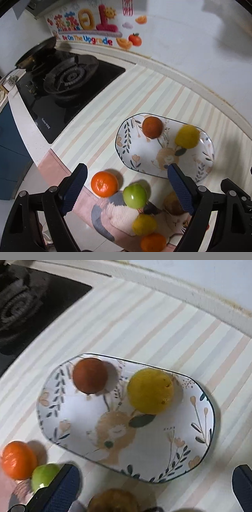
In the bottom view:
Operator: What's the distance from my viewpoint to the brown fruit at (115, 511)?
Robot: Its depth is about 0.215 metres.
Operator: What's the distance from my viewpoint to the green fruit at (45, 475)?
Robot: Its depth is about 0.241 metres.
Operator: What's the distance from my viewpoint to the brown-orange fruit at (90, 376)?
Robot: Its depth is about 0.279 metres.
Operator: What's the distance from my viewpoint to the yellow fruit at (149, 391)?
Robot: Its depth is about 0.253 metres.
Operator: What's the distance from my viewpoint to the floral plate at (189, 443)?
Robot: Its depth is about 0.277 metres.
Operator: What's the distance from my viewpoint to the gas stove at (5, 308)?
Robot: Its depth is about 0.431 metres.
